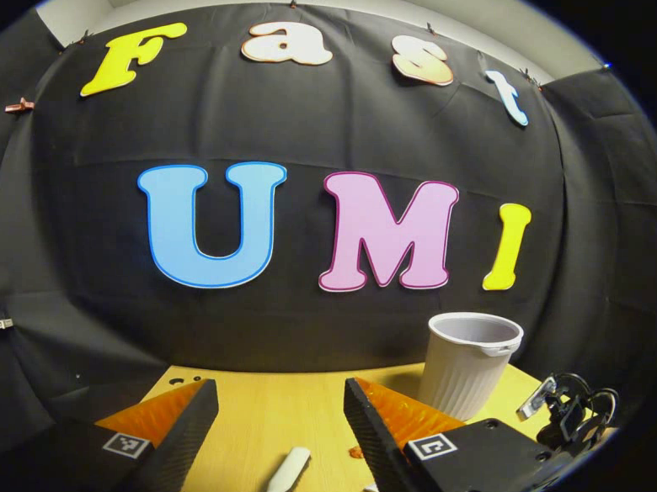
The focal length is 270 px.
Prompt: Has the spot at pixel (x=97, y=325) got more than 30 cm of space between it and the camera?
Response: yes

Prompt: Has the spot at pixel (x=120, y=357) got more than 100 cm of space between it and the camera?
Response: no

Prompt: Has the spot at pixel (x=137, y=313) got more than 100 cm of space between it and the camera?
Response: no

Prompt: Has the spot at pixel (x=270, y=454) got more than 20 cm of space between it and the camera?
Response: yes

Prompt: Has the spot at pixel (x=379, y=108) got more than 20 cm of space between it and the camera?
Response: yes

